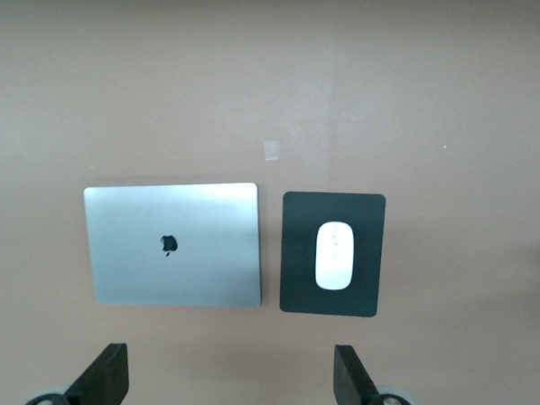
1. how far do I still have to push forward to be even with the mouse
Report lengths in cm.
Around 40.9 cm.
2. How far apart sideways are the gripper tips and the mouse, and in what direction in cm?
14.2 cm right.
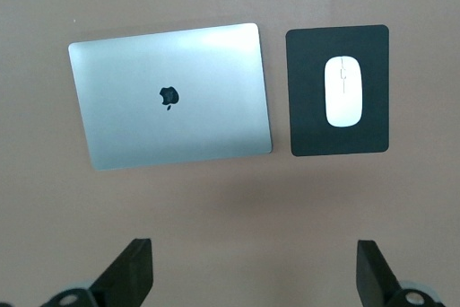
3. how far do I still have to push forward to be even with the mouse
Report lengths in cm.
Around 40.5 cm.
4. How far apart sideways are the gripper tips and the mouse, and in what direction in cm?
11.5 cm right.
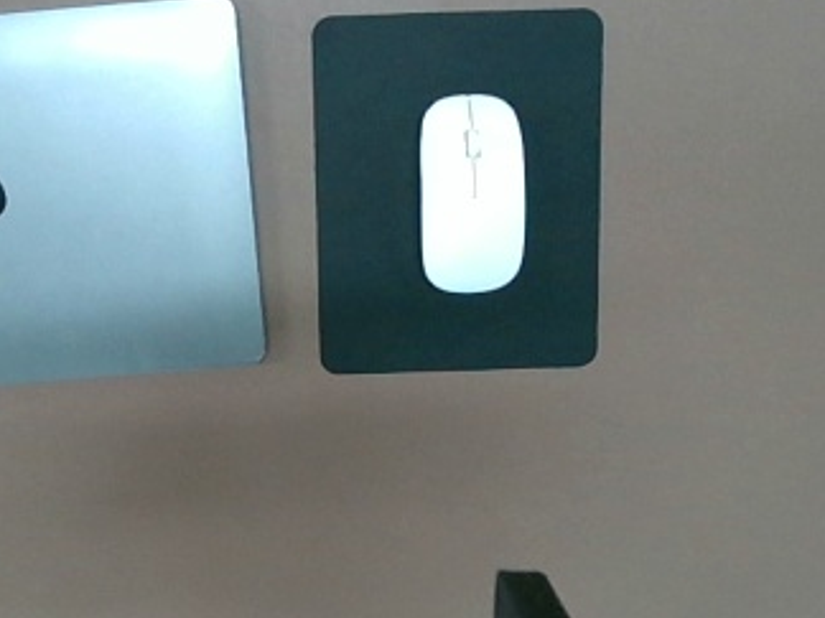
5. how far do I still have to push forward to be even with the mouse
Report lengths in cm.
Around 40.4 cm.
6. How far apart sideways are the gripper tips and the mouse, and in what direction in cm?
12.6 cm right.
